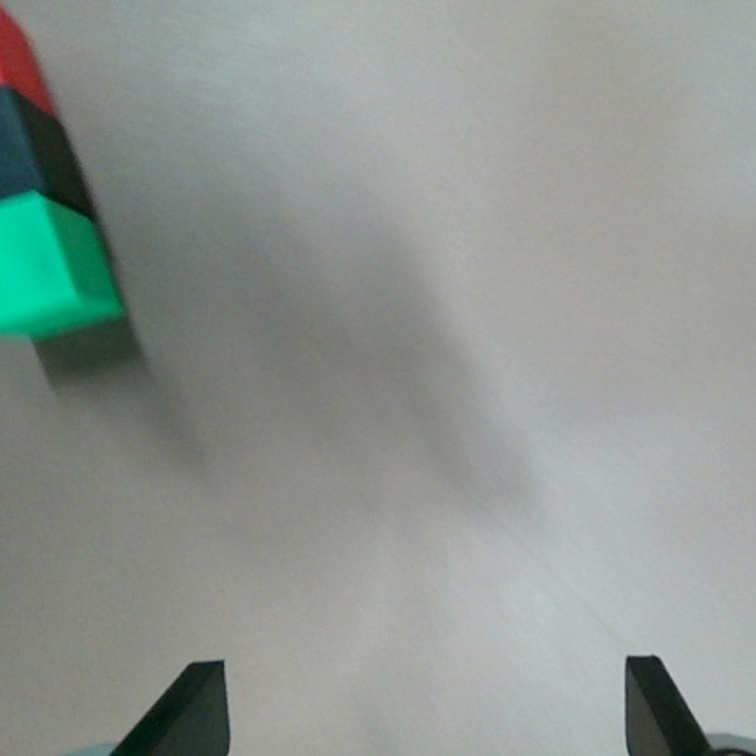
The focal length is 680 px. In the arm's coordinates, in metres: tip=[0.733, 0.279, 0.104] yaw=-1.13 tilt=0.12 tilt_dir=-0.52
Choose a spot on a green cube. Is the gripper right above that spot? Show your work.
Green cube: at (25, 263)
Spot straight below the gripper: (416, 561)
Offset right in the image ≈ -0.123 m
Offset up in the image ≈ 0.110 m
Image right, in the arm's axes = (cos(yaw), sin(yaw)) = (cos(-1.13), sin(-1.13)) = (0.427, -0.904)
Image up, in the arm's axes = (-sin(yaw), cos(yaw)) = (0.904, 0.427)
Move = offset right · image right + offset up · image up = -0.123 · (0.427, -0.904) + 0.110 · (0.904, 0.427) = (0.047, 0.158) m
Target = tip + move = (0.733, 0.279) + (0.047, 0.158) = (0.780, 0.437) m
Length of the move = √(0.047² + 0.158²) = 0.165 m
Lined up (within 0.02 m)? 0.165 ≥ 0.02, so no
